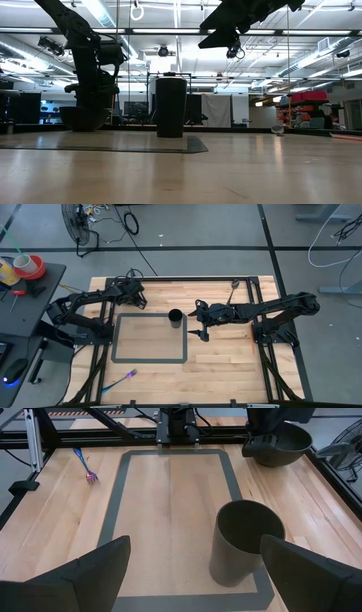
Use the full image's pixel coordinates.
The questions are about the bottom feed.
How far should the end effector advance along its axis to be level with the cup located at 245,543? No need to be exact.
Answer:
0.14 m in the pointing direction.
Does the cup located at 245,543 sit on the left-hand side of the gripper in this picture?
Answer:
Nope.
